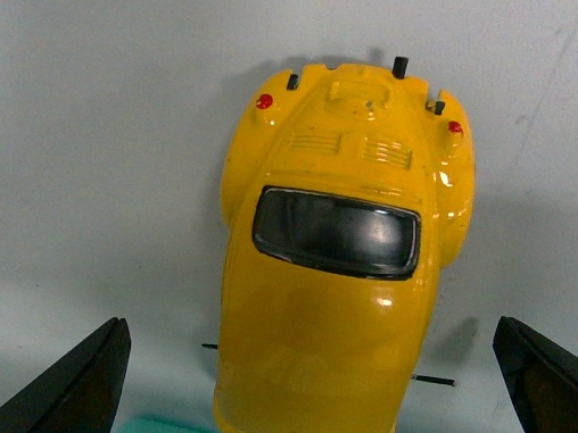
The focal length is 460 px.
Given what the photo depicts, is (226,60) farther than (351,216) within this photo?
Yes

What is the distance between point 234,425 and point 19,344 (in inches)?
4.14

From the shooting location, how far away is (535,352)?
0.287ft

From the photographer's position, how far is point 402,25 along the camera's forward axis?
0.291 ft

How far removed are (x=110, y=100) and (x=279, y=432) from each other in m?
0.084

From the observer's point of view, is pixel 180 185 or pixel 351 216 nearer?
pixel 351 216

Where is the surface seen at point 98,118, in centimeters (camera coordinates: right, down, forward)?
(-4.7, -2.4, 10.9)

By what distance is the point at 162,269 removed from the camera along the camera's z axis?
0.415ft

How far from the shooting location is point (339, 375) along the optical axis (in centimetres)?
8.1

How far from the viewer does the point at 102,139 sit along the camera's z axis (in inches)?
4.40

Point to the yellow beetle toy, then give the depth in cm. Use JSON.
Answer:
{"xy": [337, 286], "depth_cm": 7.5}

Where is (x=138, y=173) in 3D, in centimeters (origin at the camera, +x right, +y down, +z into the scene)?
(-3.8, -1.1, 11.4)

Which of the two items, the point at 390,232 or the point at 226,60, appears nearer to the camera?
the point at 390,232

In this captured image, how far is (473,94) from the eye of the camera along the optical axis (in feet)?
0.302

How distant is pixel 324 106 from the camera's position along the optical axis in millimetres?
78

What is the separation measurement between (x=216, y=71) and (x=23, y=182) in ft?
0.220

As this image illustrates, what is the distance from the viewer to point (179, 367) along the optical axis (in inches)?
5.73
